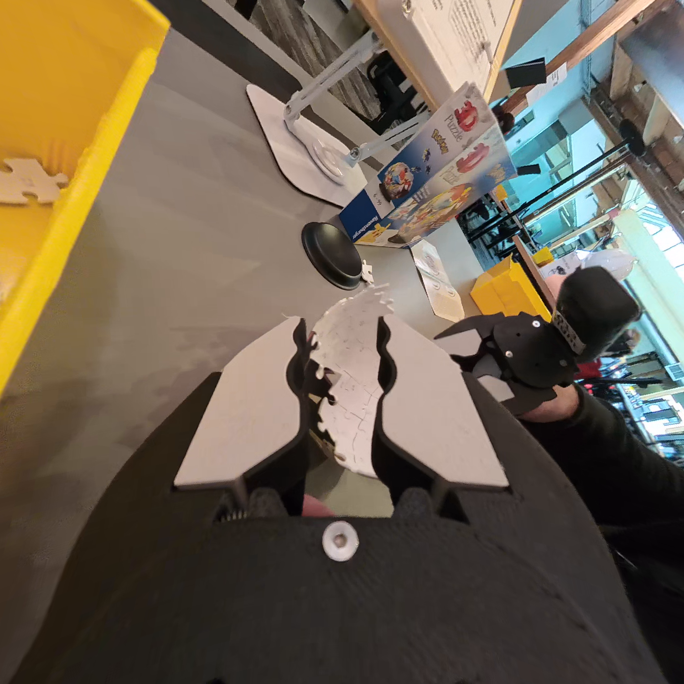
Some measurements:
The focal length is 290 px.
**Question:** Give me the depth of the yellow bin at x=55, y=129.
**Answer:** About 14.7 centimeters

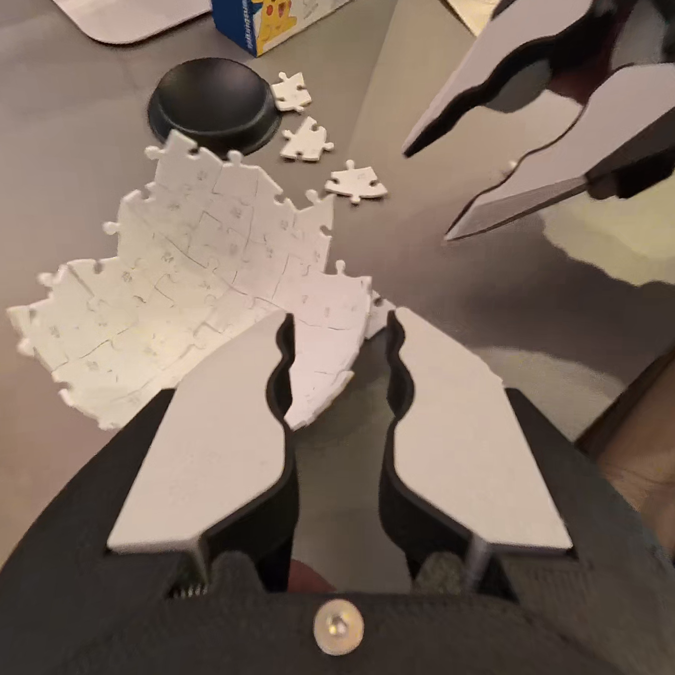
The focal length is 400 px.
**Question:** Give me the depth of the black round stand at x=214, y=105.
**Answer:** About 27.5 centimeters

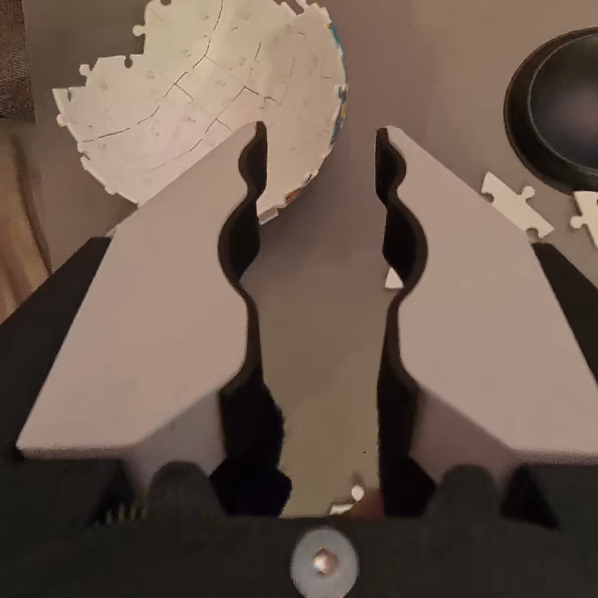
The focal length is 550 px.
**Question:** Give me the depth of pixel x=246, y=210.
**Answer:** About 10.2 centimeters

